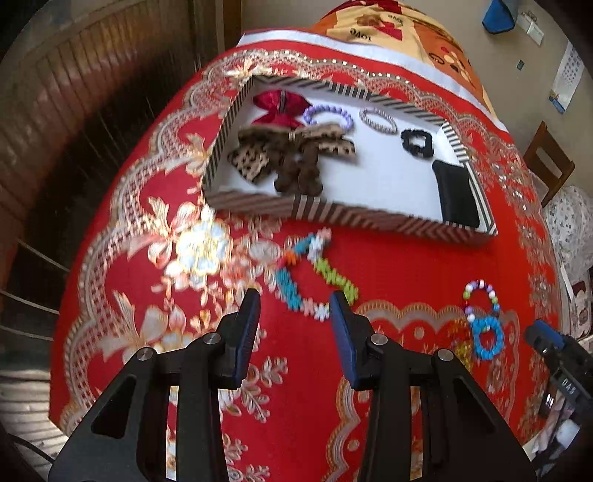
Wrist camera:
camera depth of the red bow located at column 276, row 106 - 262 mm
camera depth of the spot at column 392, row 209 - 228 mm
camera depth of the striped tray located at column 371, row 217 - 190 mm
camera depth of the spot at column 229, row 116 - 221 mm
camera depth of the spot at column 360, row 63 - 326 mm
camera depth of the spot at column 108, row 198 - 200 mm
